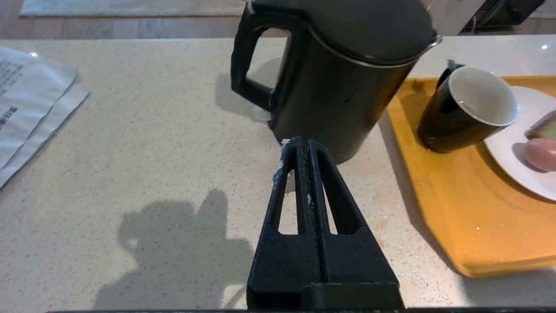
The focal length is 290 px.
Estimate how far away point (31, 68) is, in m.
0.375
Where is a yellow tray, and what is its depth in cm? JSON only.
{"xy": [489, 220], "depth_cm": 37.8}
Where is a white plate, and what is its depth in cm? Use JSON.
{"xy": [504, 144], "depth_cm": 42.9}
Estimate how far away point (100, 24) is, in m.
1.478
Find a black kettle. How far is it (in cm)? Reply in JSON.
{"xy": [359, 40], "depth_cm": 22.8}
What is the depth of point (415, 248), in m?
0.349
